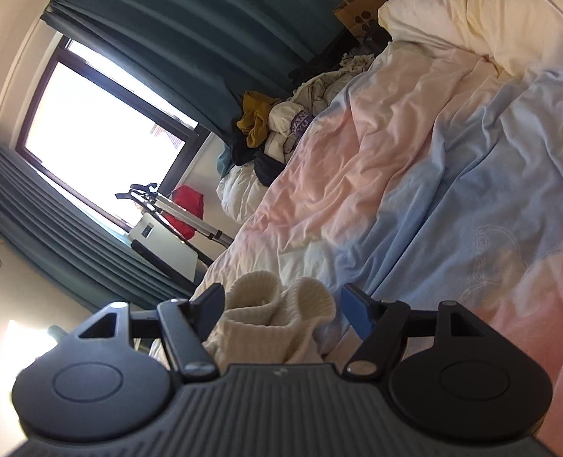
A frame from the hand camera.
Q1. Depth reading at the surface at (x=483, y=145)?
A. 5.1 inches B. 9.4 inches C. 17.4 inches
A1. B

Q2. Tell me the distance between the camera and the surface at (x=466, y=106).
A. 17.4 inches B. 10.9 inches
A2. B

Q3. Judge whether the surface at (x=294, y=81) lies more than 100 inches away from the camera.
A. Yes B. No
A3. B

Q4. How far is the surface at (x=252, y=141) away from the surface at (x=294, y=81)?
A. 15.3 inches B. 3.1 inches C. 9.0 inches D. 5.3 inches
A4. A

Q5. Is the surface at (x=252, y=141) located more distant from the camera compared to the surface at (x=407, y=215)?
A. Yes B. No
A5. A

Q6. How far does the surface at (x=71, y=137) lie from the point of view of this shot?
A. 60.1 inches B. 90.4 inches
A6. A

